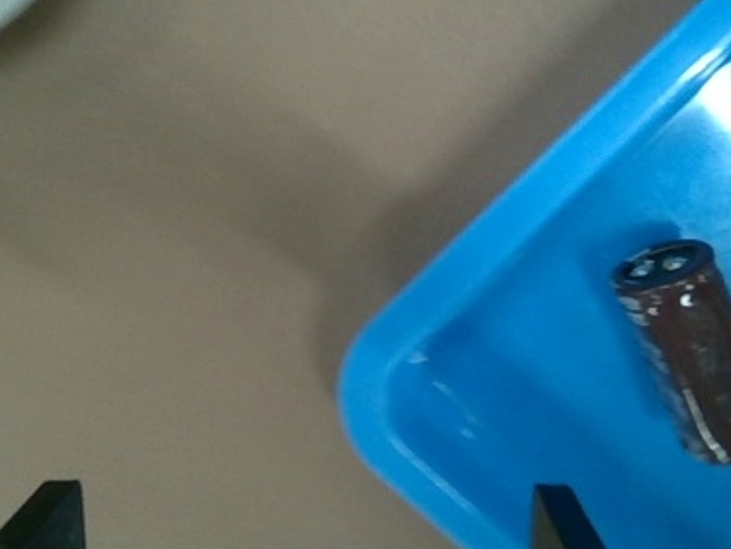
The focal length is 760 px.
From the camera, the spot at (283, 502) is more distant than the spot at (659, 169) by 5.6 cm.
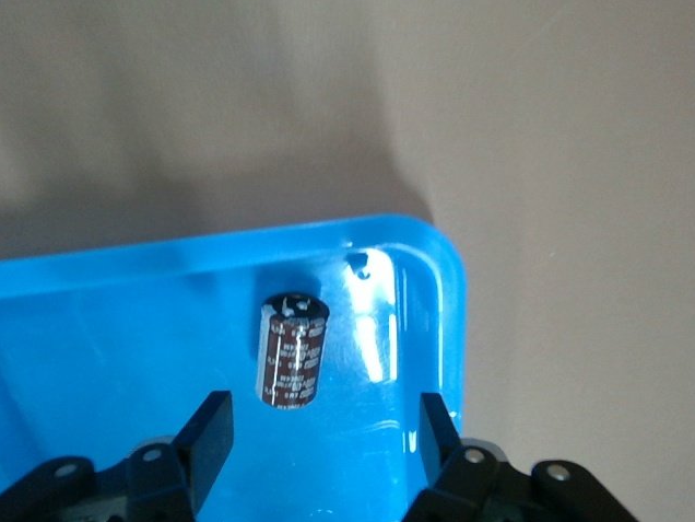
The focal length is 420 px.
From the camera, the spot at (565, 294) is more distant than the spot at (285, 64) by 5.9 cm.
